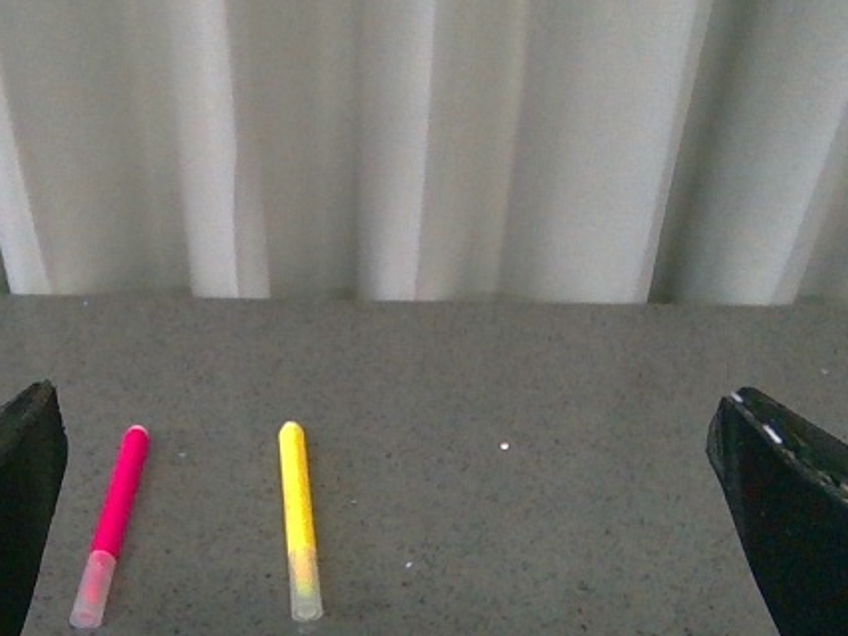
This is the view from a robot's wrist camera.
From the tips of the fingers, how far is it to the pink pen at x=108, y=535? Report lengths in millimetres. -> about 377 mm
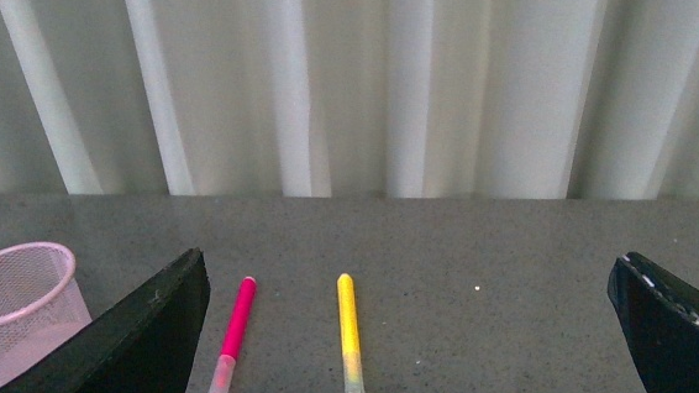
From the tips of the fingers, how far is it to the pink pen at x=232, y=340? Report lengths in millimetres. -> about 380 mm
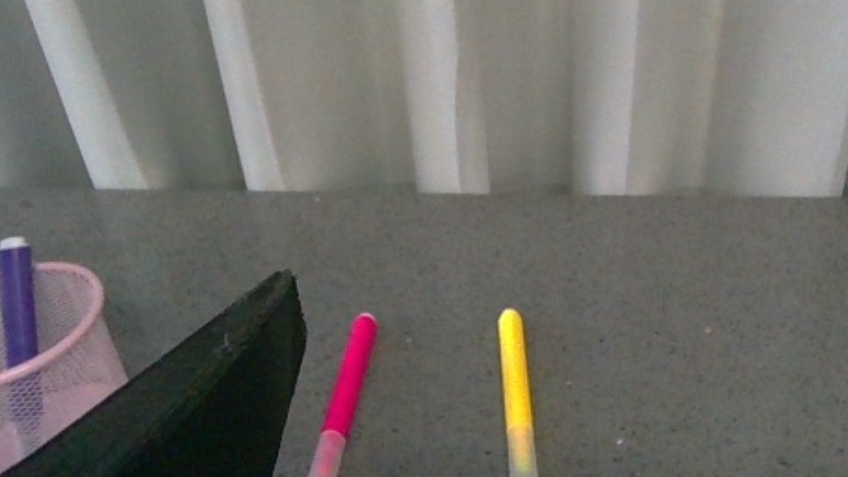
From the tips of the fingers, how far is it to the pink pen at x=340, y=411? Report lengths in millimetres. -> about 378 mm
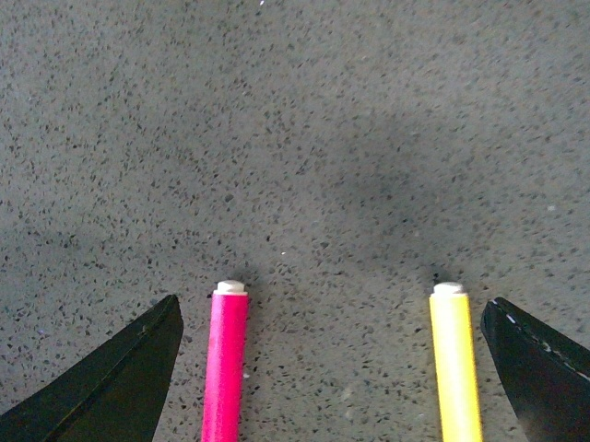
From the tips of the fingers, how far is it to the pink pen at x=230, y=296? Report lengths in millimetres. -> about 67 mm
